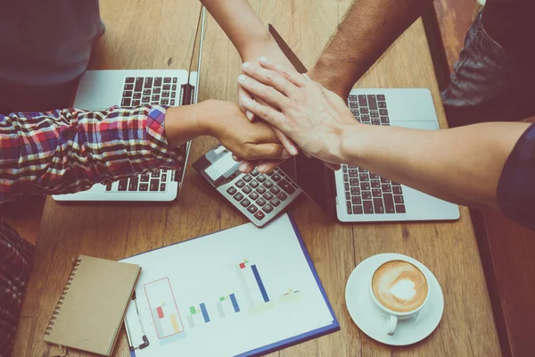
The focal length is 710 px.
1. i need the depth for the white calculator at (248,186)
About 129.9 centimeters.
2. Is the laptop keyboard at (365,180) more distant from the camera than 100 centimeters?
Yep.
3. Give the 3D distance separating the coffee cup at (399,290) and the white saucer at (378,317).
About 6.4 centimeters.
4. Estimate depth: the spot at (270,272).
About 123.6 centimeters.
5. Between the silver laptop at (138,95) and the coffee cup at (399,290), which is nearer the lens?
The coffee cup.
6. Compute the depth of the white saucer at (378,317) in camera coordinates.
About 119.3 centimeters.
